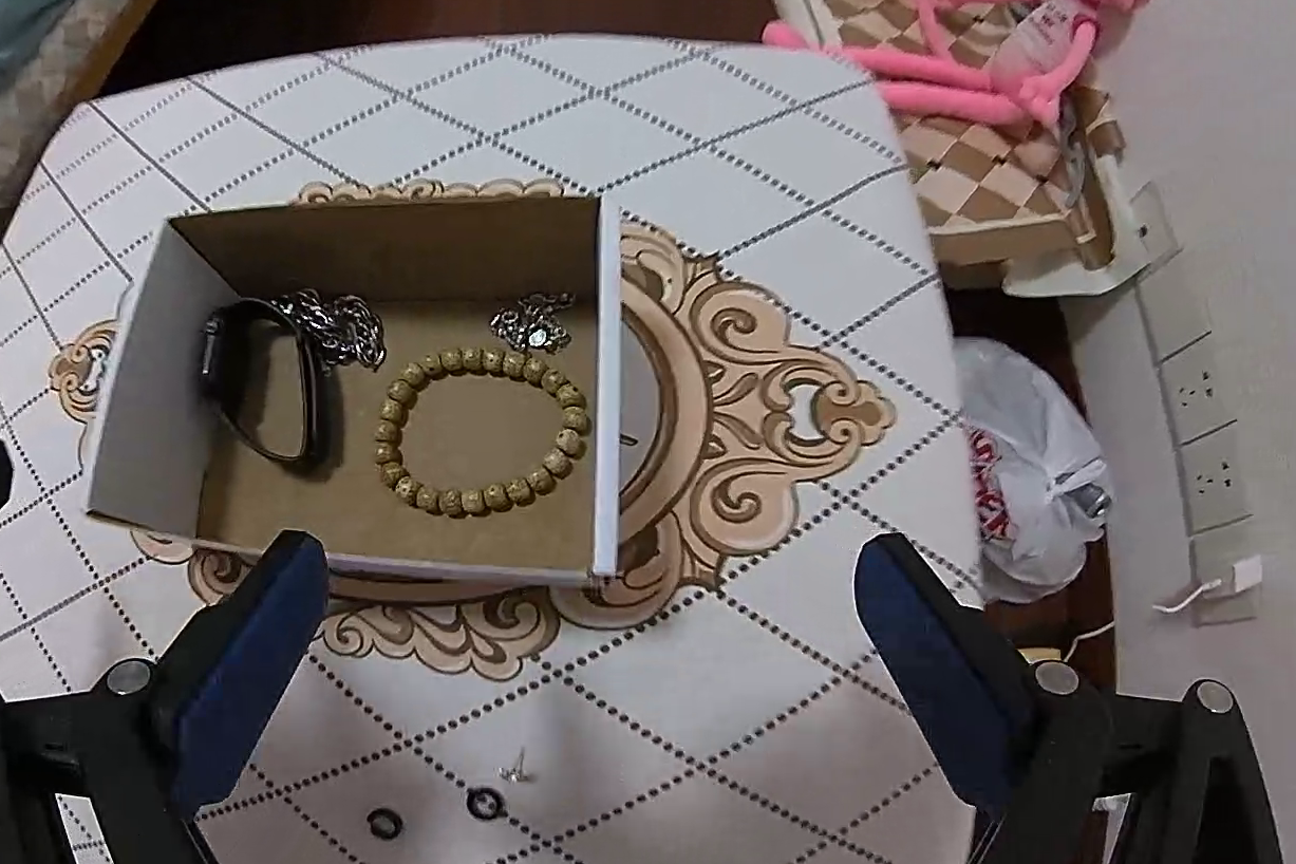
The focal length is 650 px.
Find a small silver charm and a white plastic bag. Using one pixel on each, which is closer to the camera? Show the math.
Small silver charm: at (532, 324), depth ≈ 25.8 cm
White plastic bag: at (1037, 463), depth ≈ 49.4 cm
Comparison: 25.8 < 49.4
Answer: small silver charm
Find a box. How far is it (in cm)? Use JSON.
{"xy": [433, 267], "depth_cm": 24.3}
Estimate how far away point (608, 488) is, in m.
0.17
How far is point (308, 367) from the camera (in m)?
0.24
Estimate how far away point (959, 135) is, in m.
0.58
